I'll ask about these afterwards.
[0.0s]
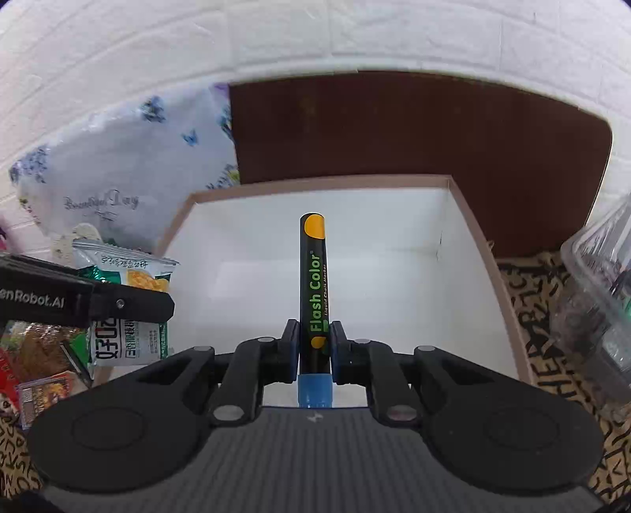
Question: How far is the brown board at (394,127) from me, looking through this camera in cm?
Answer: 25.8 centimeters

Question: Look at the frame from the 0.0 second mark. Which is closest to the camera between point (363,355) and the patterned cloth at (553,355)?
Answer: Point (363,355)

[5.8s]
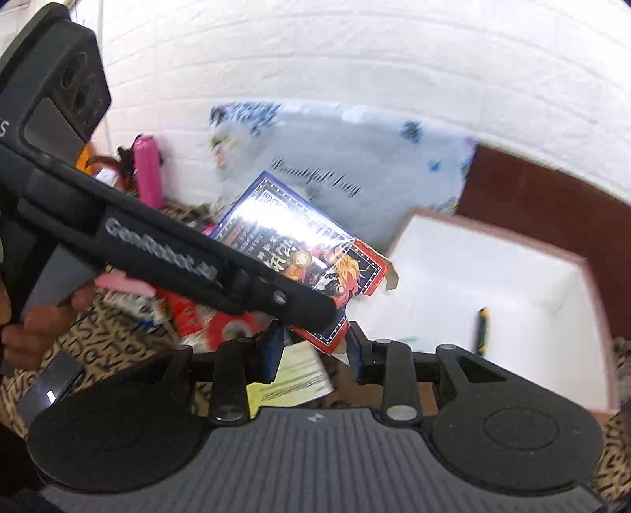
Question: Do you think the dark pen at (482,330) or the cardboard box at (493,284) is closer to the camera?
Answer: The dark pen

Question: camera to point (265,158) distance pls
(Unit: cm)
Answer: 49.7 centimeters

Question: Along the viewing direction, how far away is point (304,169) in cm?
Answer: 47.4 centimeters

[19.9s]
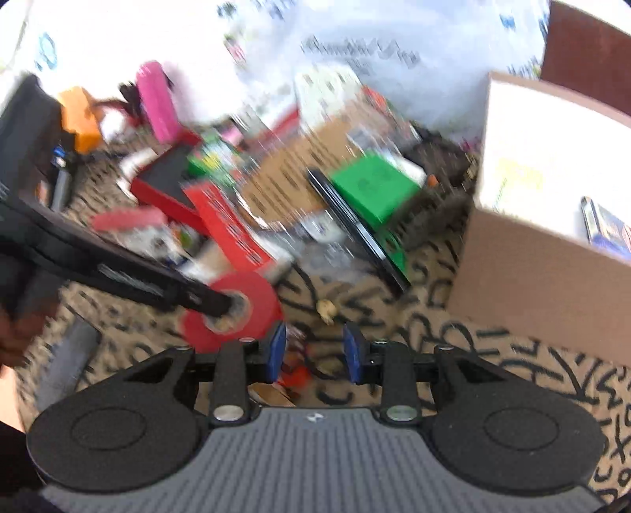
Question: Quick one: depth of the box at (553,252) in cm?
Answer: 11.4 centimeters

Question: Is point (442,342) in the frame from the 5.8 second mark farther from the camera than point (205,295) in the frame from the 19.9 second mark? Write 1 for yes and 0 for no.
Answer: 1

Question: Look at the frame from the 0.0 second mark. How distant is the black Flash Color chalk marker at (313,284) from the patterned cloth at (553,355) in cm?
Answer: 29.4 centimeters

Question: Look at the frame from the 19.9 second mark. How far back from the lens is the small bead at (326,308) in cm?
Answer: 22.7 centimeters

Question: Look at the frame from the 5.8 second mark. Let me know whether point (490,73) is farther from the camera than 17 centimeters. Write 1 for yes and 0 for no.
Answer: 1

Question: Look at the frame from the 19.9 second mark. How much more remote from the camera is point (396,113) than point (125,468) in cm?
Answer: 28.0 centimeters

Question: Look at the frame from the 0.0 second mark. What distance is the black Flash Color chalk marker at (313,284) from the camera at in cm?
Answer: 13.7 centimeters

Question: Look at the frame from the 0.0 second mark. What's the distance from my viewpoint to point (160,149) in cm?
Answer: 28.1 centimeters

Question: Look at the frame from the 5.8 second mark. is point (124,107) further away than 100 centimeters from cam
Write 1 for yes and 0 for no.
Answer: 0

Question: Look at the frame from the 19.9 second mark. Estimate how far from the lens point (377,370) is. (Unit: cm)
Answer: 9.1 centimeters

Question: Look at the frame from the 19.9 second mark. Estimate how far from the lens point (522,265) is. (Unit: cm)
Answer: 13.5 centimeters

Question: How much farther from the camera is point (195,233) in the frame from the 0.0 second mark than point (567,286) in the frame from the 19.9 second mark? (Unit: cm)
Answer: 19.9 centimeters

